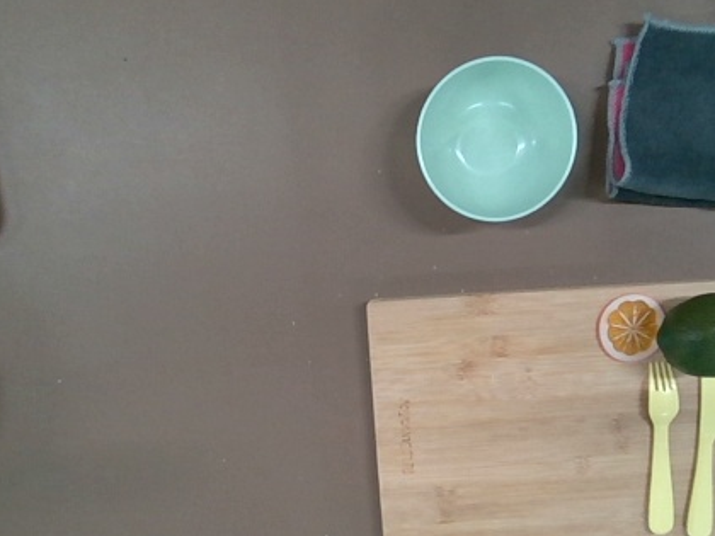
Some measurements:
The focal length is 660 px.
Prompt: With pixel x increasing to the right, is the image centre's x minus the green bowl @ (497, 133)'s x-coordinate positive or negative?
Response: negative

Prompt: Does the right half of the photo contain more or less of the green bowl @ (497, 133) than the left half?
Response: more

